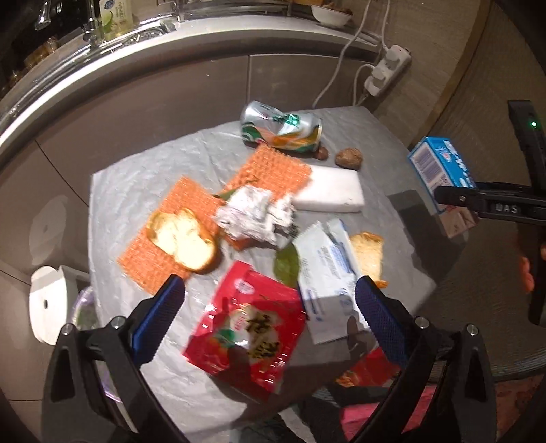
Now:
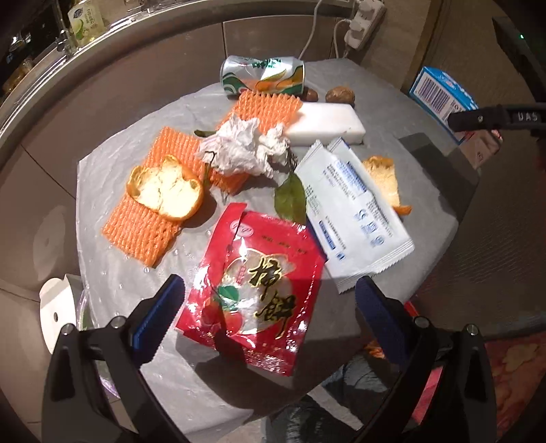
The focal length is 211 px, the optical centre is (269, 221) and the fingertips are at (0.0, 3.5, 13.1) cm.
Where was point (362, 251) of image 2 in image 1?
[337, 318]
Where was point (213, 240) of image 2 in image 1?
[219, 291]
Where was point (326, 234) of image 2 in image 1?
[311, 301]
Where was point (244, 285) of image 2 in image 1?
[240, 330]
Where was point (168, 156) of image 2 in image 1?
[186, 208]
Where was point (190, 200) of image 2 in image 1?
[204, 256]
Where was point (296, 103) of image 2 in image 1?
[307, 171]
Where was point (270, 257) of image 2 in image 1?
[264, 312]
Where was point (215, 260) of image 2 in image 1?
[219, 308]
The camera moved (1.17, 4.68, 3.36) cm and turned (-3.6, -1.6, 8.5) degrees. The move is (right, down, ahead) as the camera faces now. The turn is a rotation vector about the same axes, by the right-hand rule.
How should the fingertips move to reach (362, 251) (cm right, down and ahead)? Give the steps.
Match in image 1: (337, 318)
Lens distortion: too large to triangulate
Estimated depth ~ 14.4 cm
Right of the camera ~ 7.0 cm
Down from the camera ~ 2.2 cm
From the fingertips = (right, down, depth) - fingertips = (7.0, 2.2, 14.4) - (0.0, 3.5, 13.1) = (7.0, -1.3, 1.3) cm
Between the fingers? no
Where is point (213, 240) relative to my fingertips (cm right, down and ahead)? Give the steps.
Match in image 1: (219, 291)
Lens distortion: too large to triangulate
Estimated depth ~ 16.5 cm
Right of the camera = (x - centre x) * depth / focal length = (213 - 269) * 16.5 / 211 = -4.4 cm
Down from the camera = (y - centre y) * depth / focal length = (240 - 221) * 16.5 / 211 = 1.5 cm
From the fingertips = (right, down, depth) - fingertips = (-4.4, 1.5, 16.5) - (0.0, 3.5, 13.1) = (-4.4, -2.0, 3.4) cm
Between the fingers? no
